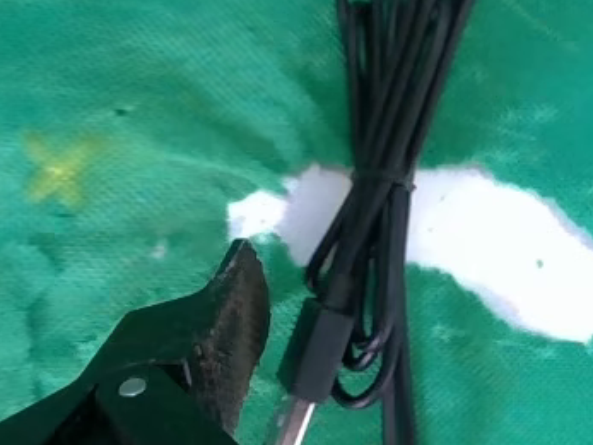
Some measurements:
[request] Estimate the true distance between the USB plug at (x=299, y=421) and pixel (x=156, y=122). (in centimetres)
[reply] Around 7.4 cm, point to point.
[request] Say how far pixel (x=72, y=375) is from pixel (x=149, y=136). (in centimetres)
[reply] My estimate is 5.4 cm.
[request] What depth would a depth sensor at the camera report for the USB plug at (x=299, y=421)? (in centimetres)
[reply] About 17.1 cm.
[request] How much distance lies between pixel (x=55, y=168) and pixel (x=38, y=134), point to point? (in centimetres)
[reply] About 0.8 cm apart.
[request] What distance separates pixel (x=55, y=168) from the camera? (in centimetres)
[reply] I'd say 17.3 cm.
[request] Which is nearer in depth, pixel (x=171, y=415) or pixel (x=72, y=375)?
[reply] Pixel (x=171, y=415), by the look of it.
